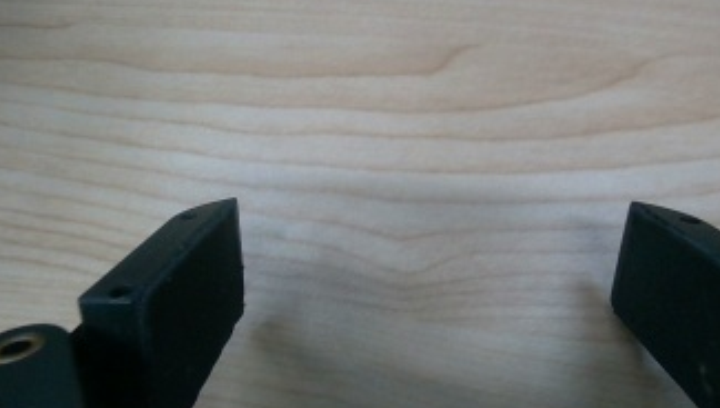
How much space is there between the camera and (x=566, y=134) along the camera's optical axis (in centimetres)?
12.5

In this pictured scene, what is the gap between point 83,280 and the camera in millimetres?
118

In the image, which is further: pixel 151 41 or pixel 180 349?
pixel 151 41

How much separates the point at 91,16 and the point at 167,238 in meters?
0.132

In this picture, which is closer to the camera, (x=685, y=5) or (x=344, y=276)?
(x=344, y=276)

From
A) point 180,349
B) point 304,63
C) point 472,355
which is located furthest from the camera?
point 304,63

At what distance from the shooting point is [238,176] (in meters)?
0.129

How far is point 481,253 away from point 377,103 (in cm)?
5.3

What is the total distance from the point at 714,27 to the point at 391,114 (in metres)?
0.101

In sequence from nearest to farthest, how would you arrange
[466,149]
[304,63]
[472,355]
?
[472,355] → [466,149] → [304,63]

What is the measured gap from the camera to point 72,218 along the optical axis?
12.7cm

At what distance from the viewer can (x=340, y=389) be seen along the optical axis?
99 millimetres

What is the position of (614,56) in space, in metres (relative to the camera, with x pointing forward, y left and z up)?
(0.136, -0.074, 0.043)

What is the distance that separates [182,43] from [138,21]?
0.87 inches

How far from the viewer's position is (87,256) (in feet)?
0.397

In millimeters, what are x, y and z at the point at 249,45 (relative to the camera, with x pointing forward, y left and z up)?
(154, 35, 50)

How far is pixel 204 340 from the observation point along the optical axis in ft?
0.255

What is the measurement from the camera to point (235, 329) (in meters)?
0.108

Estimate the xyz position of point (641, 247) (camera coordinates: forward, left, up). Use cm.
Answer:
(8.1, -4.9, -0.8)

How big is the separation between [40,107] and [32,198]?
3.4 cm

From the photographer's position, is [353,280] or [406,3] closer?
[353,280]

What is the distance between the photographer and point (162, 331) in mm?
66

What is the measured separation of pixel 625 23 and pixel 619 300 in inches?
3.56
